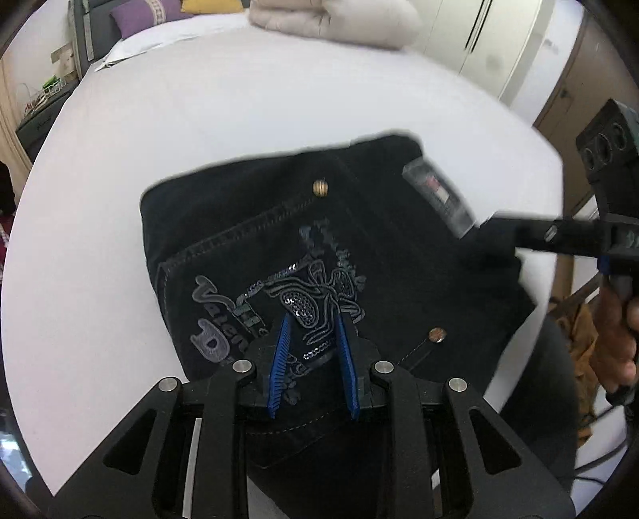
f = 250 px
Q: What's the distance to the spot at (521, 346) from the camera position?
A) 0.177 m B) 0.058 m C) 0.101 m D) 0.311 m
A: A
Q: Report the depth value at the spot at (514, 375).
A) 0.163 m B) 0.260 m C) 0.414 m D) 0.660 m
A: A
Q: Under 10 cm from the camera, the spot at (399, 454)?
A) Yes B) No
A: A
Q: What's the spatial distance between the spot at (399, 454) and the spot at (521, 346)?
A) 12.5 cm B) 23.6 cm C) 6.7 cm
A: B
